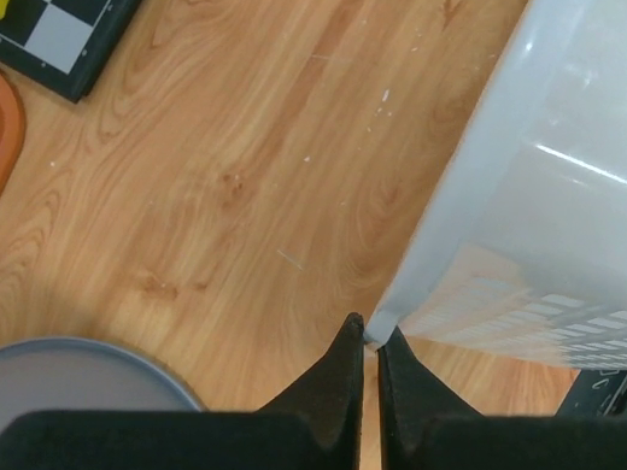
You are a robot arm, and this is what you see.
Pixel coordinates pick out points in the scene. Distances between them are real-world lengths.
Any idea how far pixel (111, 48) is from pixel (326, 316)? 24.0 centimeters
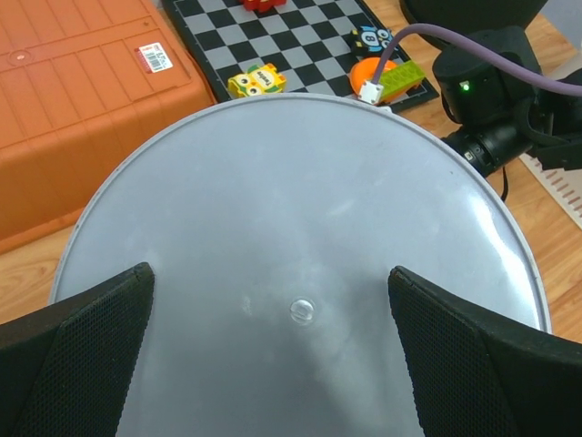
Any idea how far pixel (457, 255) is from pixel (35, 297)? 40.9 centimeters
